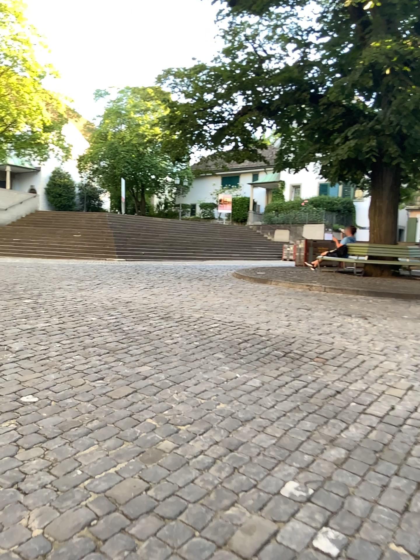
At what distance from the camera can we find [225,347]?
4.48 meters

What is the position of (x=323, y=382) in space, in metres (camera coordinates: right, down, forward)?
(0.90, 0.86, 3.64)

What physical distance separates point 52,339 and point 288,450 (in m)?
2.80

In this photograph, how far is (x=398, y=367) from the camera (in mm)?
4098

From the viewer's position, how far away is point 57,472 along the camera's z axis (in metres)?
2.26

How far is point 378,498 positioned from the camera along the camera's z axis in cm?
219

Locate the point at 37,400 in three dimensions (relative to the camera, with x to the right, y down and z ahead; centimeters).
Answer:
(-115, 84, 309)

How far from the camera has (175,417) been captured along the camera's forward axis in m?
2.92

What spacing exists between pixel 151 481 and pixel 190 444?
41 cm

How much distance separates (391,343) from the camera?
4852 millimetres

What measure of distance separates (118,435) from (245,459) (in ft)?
2.43

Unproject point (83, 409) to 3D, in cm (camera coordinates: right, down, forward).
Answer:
(-81, 87, 298)

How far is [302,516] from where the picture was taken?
204 centimetres

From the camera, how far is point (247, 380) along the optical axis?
11.9ft

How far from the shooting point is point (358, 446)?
8.75 feet

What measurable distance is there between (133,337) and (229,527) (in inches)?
116

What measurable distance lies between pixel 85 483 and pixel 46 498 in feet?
0.62
